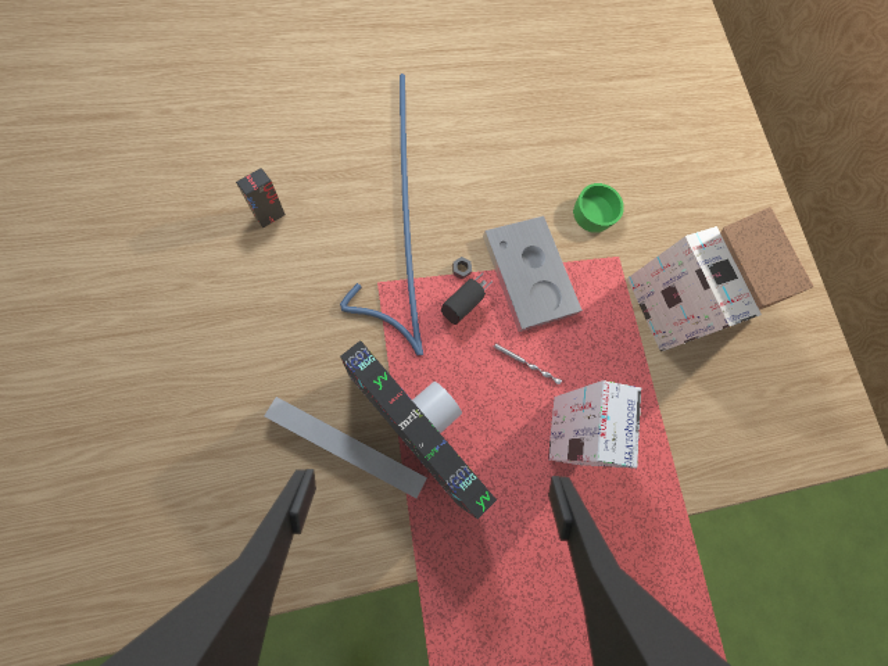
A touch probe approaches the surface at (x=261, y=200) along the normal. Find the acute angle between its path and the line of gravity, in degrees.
Approx. 90°

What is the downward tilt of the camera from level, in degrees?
Approx. 74°

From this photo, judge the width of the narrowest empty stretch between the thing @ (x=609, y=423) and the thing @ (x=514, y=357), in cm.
Approx. 1.3 centimetres

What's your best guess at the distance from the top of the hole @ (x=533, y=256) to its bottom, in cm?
Approx. 1.3 centimetres

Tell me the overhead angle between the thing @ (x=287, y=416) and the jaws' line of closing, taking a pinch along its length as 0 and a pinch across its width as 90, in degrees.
Approx. 26°

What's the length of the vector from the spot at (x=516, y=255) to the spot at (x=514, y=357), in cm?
Approx. 10.9 centimetres

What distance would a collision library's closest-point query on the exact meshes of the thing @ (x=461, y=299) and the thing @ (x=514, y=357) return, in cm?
Approx. 4.2 centimetres

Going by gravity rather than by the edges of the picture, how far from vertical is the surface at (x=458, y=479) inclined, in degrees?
Approx. 89°

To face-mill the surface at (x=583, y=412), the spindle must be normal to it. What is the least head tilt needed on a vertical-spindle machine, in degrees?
Approx. 90°

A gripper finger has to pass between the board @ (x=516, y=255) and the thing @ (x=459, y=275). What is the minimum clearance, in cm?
Approx. 2.6 centimetres

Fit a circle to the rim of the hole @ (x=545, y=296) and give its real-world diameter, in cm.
Approx. 3.5 centimetres

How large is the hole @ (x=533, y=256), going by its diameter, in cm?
Approx. 2.6 centimetres

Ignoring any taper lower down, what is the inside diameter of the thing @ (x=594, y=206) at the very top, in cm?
Approx. 4.6 centimetres

